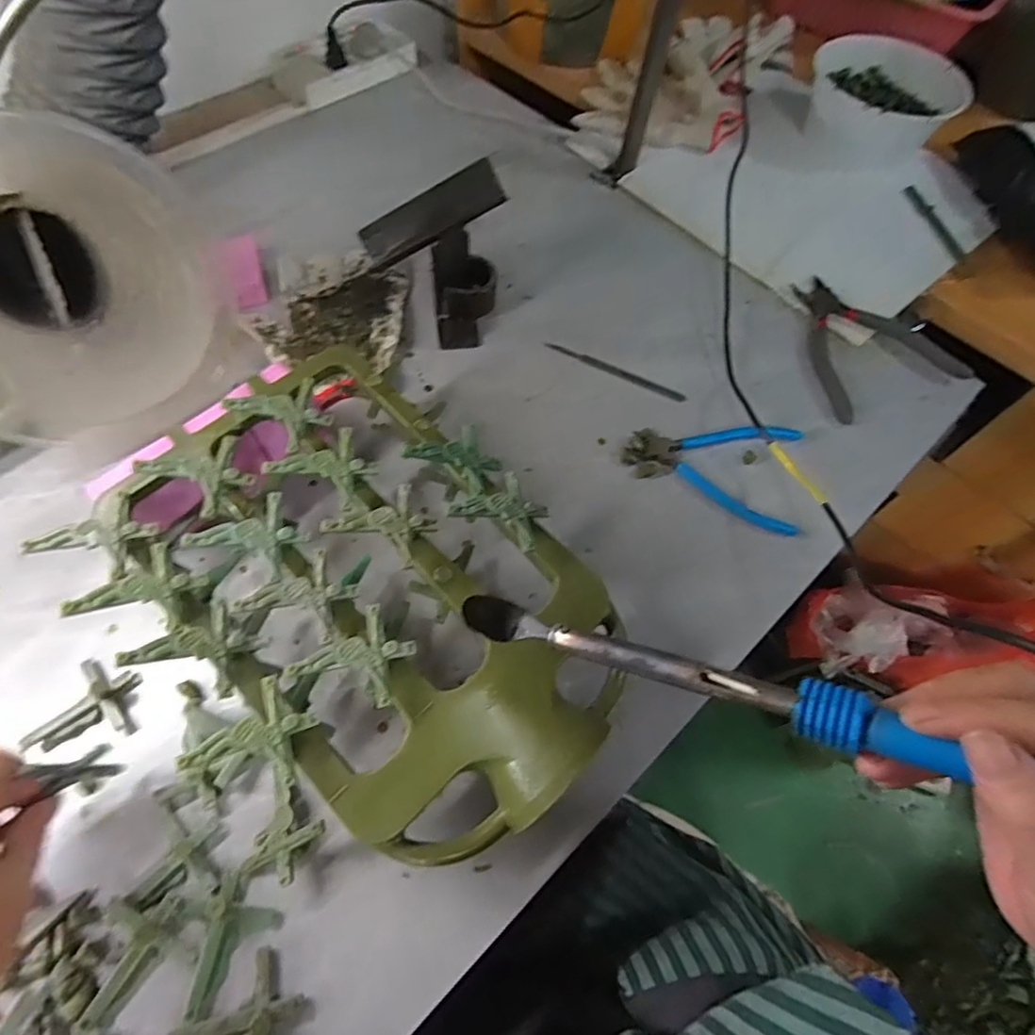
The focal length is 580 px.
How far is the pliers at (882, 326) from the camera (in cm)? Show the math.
Edge pixels: (795, 289), (847, 425)
Real size parallel to the image plane ≈ 14.1 cm
Size in pixels = √((847 − 795)² + (425 − 289)²) = 146 px
Distance from the camera = focal length × real size / size in pixels = 580 × 14.1 / 146 = 56.0 cm
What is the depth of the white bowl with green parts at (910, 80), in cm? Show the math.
Edge pixels: (810, 99), (973, 99)
Real size parallel to the image plane ≈ 19.6 cm
Size in pixels = 973 − 810 = 163 px
Distance from the camera = focal length × real size / size in pixels = 580 × 19.6 / 163 = 69.7 cm
